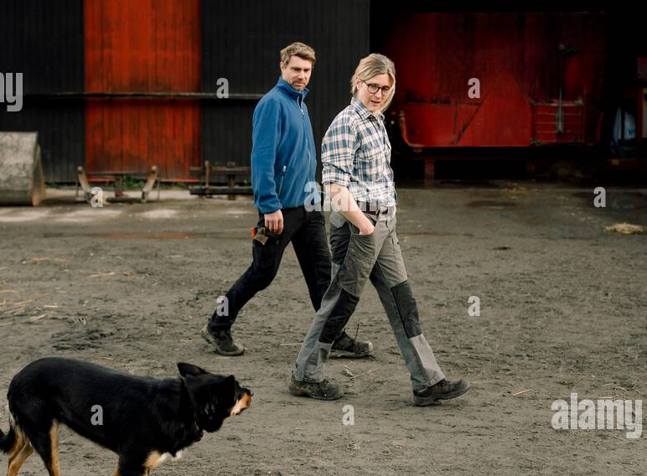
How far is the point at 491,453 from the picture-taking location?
5.52 m

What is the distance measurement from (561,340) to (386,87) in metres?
2.70

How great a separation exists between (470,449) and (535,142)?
57.0ft

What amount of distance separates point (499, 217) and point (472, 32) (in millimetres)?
7265

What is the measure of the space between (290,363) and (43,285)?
361 centimetres

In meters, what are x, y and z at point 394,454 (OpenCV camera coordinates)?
(0.34, 1.03, 5.50)

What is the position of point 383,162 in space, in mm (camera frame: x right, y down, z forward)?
(336, -425, 6486)

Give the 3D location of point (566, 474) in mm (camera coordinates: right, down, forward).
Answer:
(1095, 1069, 5212)

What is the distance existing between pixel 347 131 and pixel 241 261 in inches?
221

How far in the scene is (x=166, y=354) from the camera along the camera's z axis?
7580mm

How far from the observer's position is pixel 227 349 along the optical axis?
760 centimetres

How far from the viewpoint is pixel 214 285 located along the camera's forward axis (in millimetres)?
10353

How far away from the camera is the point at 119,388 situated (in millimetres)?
4578

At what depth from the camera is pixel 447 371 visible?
23.5ft

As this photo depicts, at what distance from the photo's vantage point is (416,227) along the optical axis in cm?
1480

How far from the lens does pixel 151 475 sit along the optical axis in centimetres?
522

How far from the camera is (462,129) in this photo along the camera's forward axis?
22194mm

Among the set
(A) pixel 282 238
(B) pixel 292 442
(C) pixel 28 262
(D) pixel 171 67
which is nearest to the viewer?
(B) pixel 292 442

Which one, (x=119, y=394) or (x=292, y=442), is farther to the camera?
(x=292, y=442)

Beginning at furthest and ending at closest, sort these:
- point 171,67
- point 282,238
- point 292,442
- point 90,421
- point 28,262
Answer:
point 171,67 > point 28,262 > point 282,238 > point 292,442 > point 90,421

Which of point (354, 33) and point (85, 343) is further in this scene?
point (354, 33)

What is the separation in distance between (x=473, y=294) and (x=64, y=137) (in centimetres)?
1184

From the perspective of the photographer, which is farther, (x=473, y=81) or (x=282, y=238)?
(x=473, y=81)
